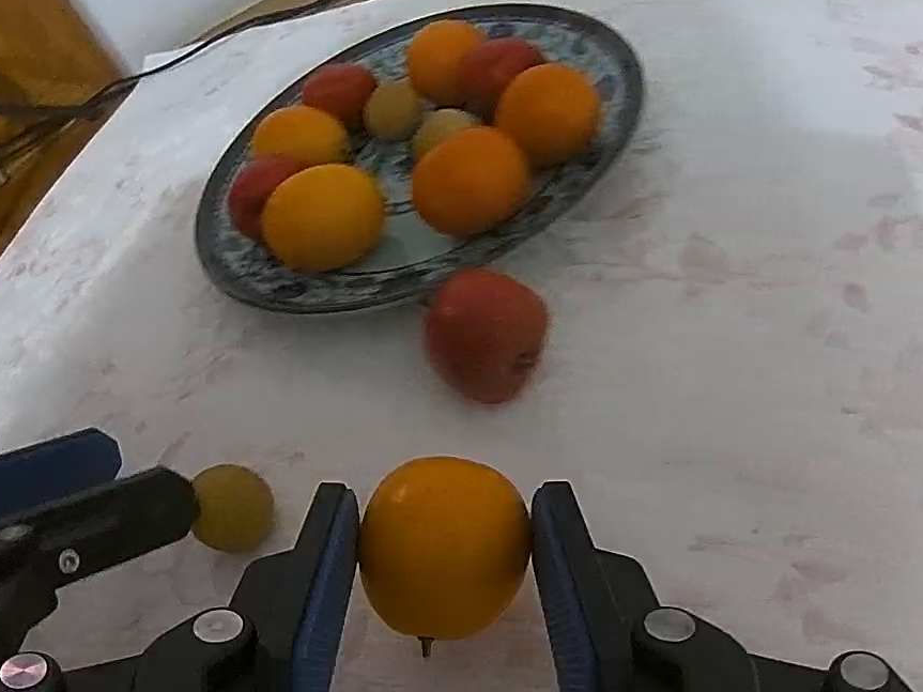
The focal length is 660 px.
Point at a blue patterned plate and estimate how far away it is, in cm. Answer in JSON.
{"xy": [234, 265], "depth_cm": 22.6}
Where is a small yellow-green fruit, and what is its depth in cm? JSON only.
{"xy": [231, 508], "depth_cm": 15.8}
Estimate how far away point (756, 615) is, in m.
0.116
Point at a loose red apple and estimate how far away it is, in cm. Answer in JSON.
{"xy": [486, 332], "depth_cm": 15.3}
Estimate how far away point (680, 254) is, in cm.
17.8
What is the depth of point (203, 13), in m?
0.492
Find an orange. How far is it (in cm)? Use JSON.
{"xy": [445, 546], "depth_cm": 10.9}
